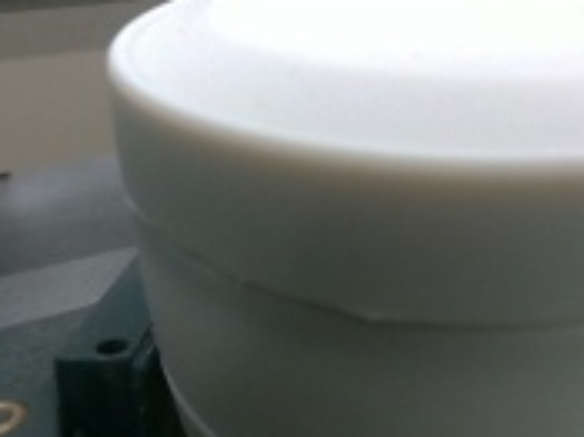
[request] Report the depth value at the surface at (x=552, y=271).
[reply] approx. 0.04 m
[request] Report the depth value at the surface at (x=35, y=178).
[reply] approx. 2.17 m
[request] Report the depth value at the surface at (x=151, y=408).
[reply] approx. 0.08 m
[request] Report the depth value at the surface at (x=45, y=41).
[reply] approx. 1.42 m
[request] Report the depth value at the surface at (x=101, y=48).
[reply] approx. 1.45 m
